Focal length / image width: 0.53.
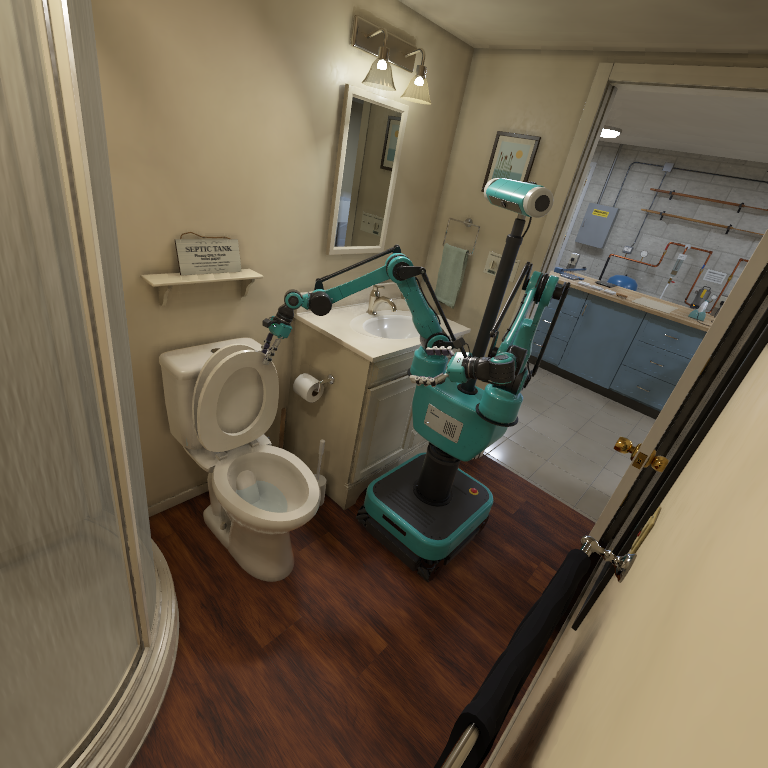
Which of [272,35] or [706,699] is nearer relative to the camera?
[706,699]

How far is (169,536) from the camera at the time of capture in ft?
6.05

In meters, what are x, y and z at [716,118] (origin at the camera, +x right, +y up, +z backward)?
(2.483, 1.983, -3.149)

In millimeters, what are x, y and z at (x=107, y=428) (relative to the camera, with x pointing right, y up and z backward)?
(-592, -95, -903)

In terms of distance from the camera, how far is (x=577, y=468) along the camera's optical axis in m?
2.88

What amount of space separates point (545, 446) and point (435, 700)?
1979 mm

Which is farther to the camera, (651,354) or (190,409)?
(651,354)

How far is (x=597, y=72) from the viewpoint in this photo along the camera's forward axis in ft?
5.92

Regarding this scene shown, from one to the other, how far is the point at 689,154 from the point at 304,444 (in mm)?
5785

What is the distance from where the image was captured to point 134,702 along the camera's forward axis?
119.7 cm

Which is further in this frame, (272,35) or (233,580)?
(233,580)

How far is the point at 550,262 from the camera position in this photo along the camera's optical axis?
2175 mm

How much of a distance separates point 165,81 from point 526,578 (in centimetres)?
237.0

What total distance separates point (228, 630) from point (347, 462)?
824 millimetres

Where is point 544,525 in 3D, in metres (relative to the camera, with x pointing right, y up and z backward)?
(0.888, -0.783, -2.333)

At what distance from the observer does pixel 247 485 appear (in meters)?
1.79

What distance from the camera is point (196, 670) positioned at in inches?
55.72

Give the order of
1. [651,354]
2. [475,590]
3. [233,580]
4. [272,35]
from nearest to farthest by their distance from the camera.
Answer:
[272,35] < [233,580] < [475,590] < [651,354]

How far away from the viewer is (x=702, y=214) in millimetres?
5075

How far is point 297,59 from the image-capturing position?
1.51 metres

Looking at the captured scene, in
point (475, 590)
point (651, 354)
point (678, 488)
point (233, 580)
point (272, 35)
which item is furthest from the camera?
point (651, 354)

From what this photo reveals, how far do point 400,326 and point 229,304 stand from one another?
91.1 cm

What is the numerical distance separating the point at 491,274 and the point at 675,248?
4425 mm
